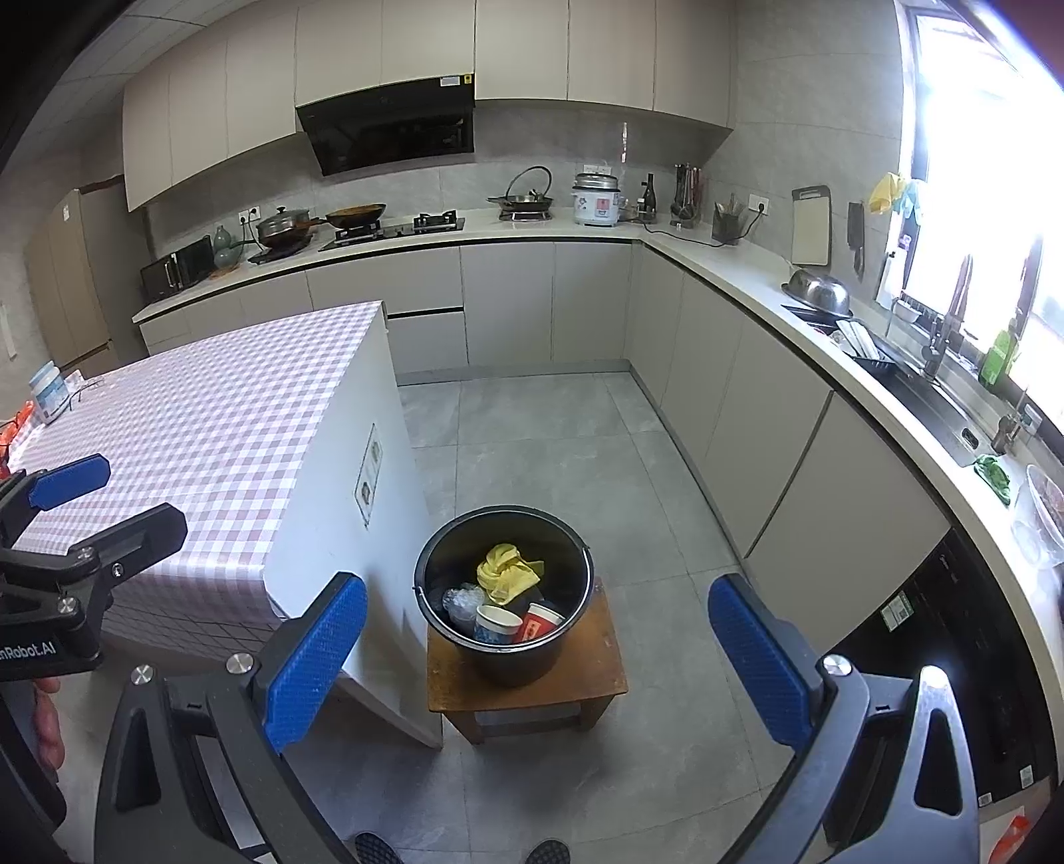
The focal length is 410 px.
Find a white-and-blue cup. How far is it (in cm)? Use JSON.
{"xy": [497, 625], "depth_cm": 56.5}
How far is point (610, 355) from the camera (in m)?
2.20
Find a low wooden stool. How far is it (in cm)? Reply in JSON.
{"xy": [590, 662], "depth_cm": 66.0}
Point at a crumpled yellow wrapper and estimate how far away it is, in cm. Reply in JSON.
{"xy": [507, 573], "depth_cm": 63.3}
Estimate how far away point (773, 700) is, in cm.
6.8
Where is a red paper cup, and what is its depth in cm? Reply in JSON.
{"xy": [540, 622], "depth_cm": 57.7}
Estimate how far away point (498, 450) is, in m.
1.77
